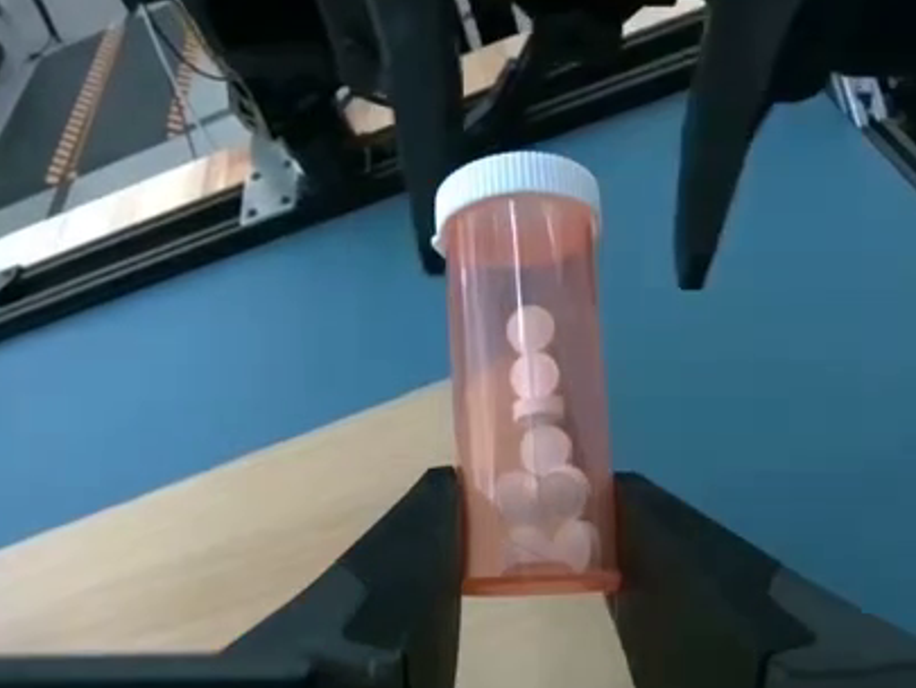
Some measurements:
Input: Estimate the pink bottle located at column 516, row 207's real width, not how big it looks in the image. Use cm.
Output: 2.1 cm
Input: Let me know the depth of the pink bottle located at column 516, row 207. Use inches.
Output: 4.2 in
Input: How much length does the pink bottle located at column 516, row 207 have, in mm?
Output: 62 mm
